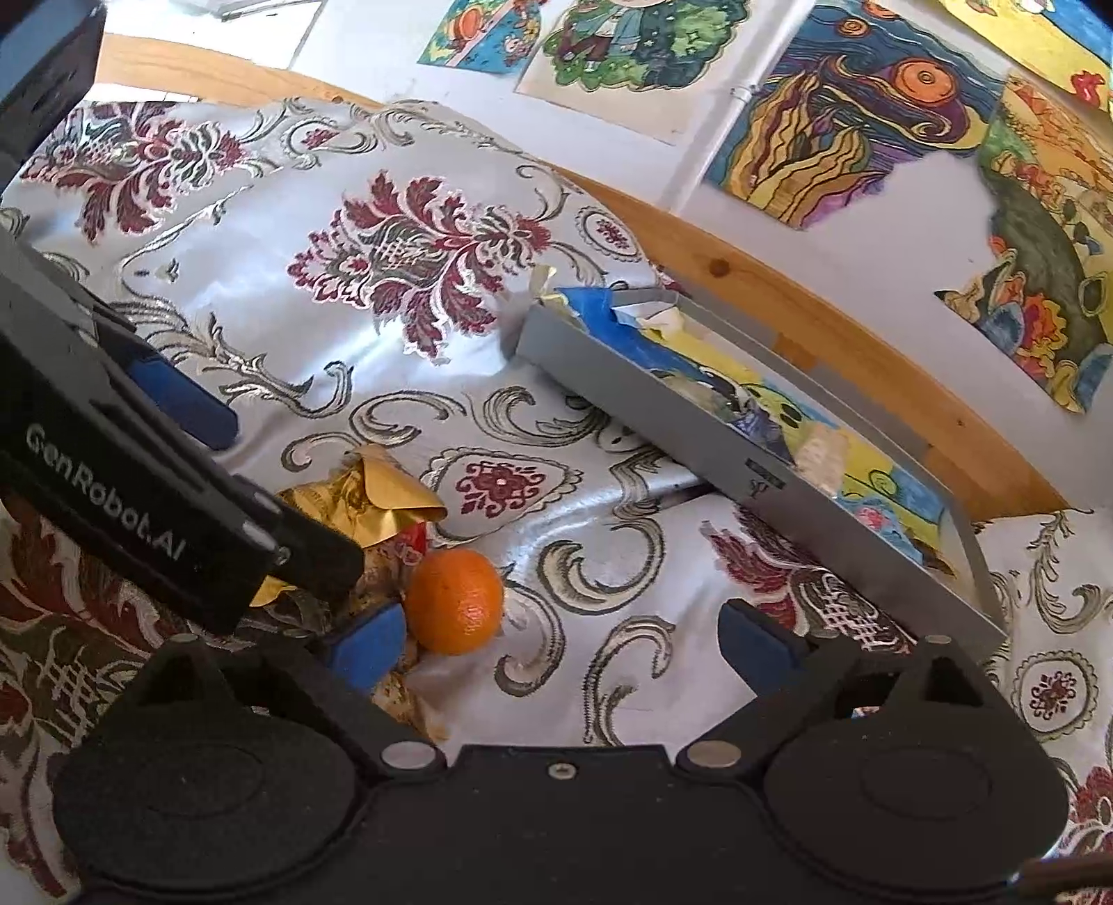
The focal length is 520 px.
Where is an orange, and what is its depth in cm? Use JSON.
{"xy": [453, 595], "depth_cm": 16.9}
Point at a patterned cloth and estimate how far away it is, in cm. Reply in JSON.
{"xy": [334, 265], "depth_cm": 27.8}
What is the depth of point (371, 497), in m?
0.19
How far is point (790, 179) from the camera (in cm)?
47.5
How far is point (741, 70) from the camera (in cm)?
45.8
